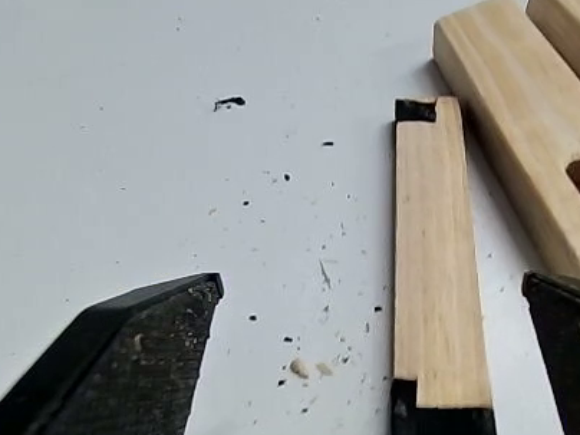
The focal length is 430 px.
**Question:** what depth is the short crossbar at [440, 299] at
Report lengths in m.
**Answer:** about 0.116 metres

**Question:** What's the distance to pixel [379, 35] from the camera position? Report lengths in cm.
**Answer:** about 20.6 centimetres

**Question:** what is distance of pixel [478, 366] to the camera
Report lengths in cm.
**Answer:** about 10.3 centimetres

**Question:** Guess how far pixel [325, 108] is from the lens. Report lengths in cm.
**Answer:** about 18.2 centimetres

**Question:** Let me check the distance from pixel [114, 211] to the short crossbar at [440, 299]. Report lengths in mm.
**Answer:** about 119 millimetres

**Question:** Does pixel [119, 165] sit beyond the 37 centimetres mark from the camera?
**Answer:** nope

